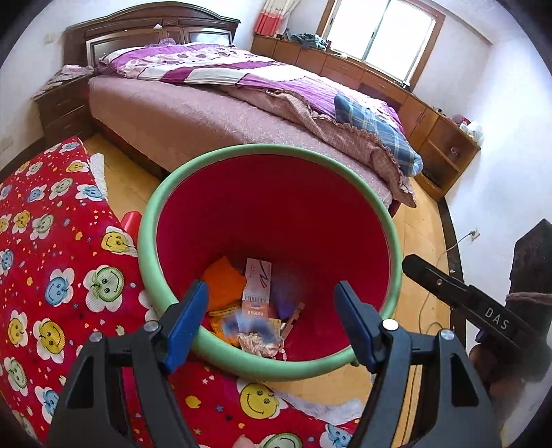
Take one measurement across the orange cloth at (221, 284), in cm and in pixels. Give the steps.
Actual size ≈ 7.2 cm
Edges: (211, 265), (231, 303)
Size in pixels = √((231 - 211)² + (303 - 265)²) = 43 px
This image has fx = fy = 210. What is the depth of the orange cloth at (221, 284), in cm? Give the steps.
Distance from the camera = focal length × actual size / size in pixels = 210 × 7.2 / 43 = 35.2 cm
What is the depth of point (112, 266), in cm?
12.1
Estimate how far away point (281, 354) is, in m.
0.297
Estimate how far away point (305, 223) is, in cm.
31.0
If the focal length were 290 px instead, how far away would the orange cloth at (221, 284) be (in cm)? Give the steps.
Distance from the camera = focal length × actual size / size in pixels = 290 × 7.2 / 43 = 48.6 cm
